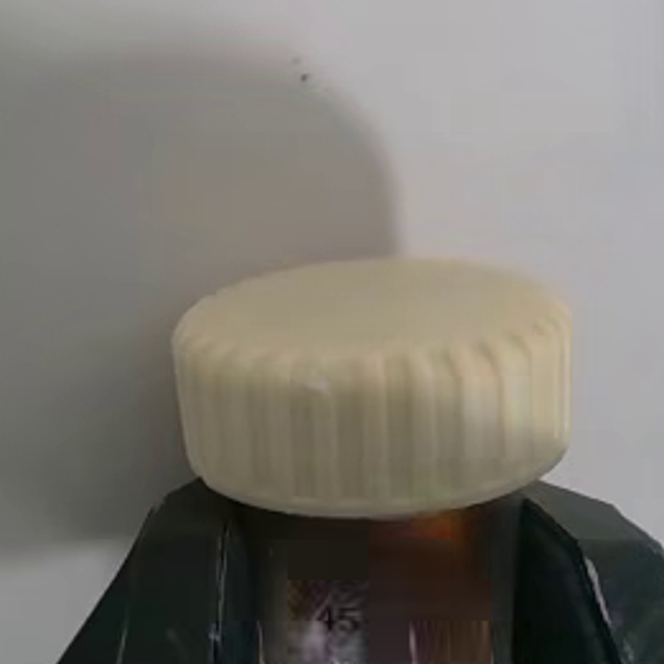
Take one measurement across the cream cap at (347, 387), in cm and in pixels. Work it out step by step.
True size ≈ 3.1 cm
Edge pixels: (176, 387), (568, 387)
Size in the image = 568 − 176 = 392 px
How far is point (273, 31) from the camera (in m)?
0.09
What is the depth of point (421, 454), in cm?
7.4
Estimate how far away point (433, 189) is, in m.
0.10
